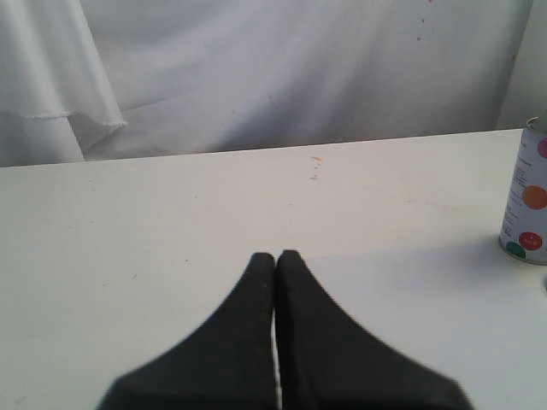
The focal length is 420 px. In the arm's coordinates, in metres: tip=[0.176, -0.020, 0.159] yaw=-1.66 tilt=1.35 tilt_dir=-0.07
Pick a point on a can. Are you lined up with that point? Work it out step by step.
Can: at (530, 201)
Going straight down, the gripper lands: below the image
Error right in the image ~ 0.230 m
Error up in the image ~ 0.241 m
Image right, in the arm's axes = (cos(yaw), sin(yaw)) = (cos(-1.66), sin(-1.66)) = (-0.089, -0.996)
Image up, in the arm's axes = (-sin(yaw), cos(yaw)) = (0.996, -0.089)
Move = error right * image right + error up * image up = 0.230 * (-0.089, -0.996) + 0.241 * (0.996, -0.089) = (0.220, -0.251) m
Target = tip + move = (0.176, -0.020) + (0.220, -0.251) = (0.396, -0.271) m
Length of the move = sqrt(0.220**2 + (-0.251)**2) = 0.334 m
Lined up (within 0.02 m)? 0.334 >= 0.02, so no
